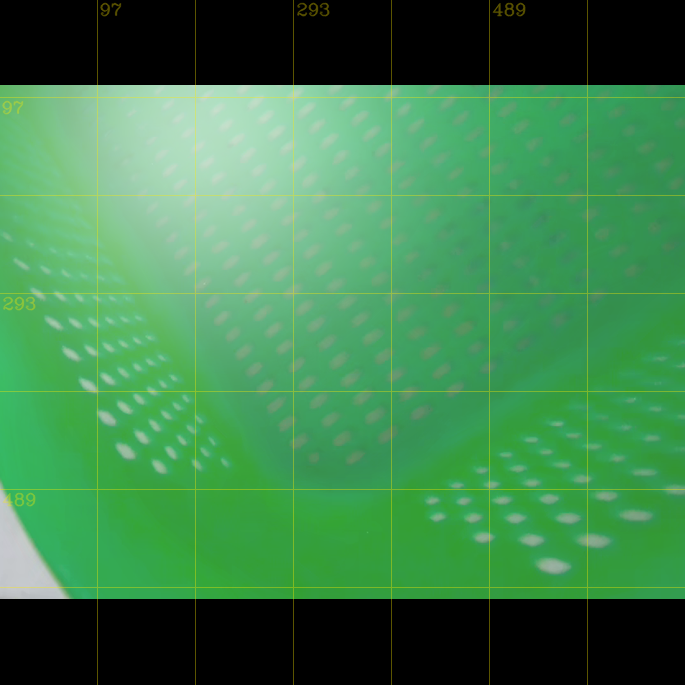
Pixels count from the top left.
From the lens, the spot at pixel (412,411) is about 7.1 inches away.
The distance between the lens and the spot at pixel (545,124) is 8.3 inches.
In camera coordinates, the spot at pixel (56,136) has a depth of 7.7 inches.
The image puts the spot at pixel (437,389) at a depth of 7.2 inches.
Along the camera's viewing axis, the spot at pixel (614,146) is 8.2 inches out.
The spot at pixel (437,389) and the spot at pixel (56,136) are 6.1 inches apart.
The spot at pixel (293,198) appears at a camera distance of 7.8 inches.
